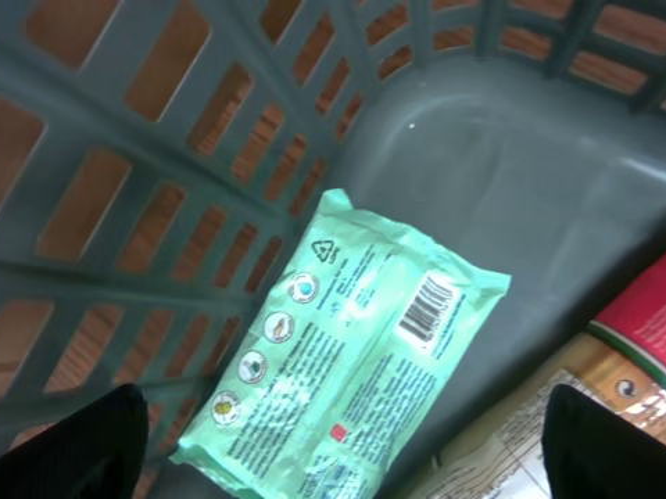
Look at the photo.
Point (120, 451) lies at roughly 8 cm from the camera.
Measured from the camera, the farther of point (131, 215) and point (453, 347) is point (453, 347).
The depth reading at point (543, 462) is 8 cm.
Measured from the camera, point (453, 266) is 18 cm away.
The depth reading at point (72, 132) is 9 cm.
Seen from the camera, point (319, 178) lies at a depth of 19 cm.
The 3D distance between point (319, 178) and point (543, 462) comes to 13 cm.
